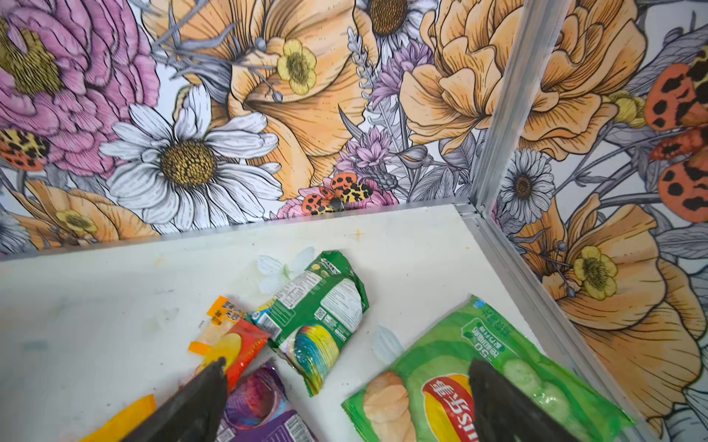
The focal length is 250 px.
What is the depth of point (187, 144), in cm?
42.8
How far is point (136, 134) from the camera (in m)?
0.411
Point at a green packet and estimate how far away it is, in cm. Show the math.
Pixel: (311, 316)
Edges: (289, 282), (344, 345)
Apparent size = sqrt((344 - 289)^2 + (345 - 282)^2) = 84 px
True size ≈ 11.4 cm
Depth = focal length * true size / apparent size = 250 * 11.4 / 84 = 33.9 cm
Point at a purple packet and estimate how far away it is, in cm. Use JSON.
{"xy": [261, 418], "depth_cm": 24.7}
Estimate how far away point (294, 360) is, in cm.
30.0
